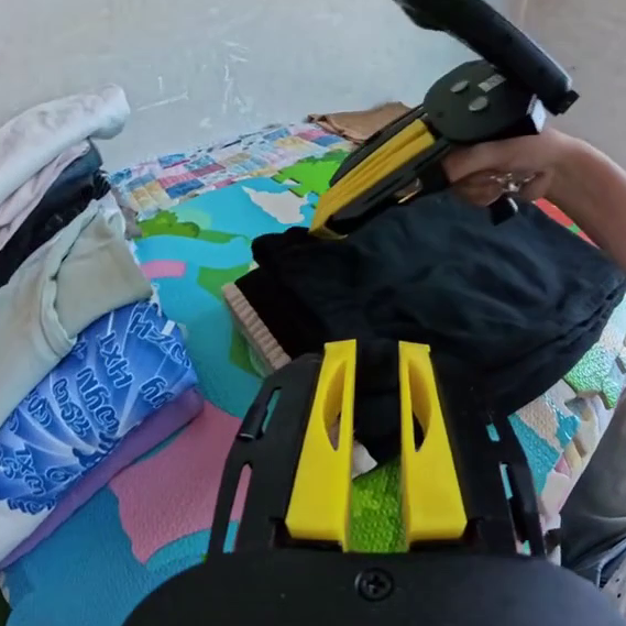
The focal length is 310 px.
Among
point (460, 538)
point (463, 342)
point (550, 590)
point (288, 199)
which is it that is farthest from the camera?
point (288, 199)

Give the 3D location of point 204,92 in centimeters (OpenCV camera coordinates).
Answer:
(-37.8, -69.1, 83.4)

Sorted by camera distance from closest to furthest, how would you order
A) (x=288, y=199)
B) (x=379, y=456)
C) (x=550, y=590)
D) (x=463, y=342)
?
(x=550, y=590) < (x=379, y=456) < (x=463, y=342) < (x=288, y=199)

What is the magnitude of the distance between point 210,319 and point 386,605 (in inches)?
16.67

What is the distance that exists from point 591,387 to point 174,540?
53.1cm

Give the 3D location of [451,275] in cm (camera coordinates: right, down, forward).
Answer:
(18.6, -5.3, 38.8)

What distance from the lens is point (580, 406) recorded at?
280 mm

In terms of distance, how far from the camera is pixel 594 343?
0.309 meters

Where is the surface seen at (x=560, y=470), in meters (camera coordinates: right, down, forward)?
(0.269, 0.176, 0.239)

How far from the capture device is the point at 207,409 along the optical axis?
13.28 inches

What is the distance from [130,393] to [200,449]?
0.118 m

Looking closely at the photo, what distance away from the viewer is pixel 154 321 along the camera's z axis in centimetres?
24.9

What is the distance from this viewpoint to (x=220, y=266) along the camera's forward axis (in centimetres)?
50.5

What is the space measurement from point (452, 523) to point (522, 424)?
316 mm

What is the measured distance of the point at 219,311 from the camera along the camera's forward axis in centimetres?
43.7

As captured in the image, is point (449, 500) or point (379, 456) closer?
point (449, 500)

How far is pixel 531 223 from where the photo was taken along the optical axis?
19.60 inches

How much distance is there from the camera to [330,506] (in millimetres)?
62

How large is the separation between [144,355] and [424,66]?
1676 mm

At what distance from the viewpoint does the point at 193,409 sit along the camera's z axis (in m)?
0.315

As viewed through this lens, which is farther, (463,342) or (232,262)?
(232,262)

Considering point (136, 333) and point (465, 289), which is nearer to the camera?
point (136, 333)

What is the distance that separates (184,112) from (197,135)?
3.74 inches
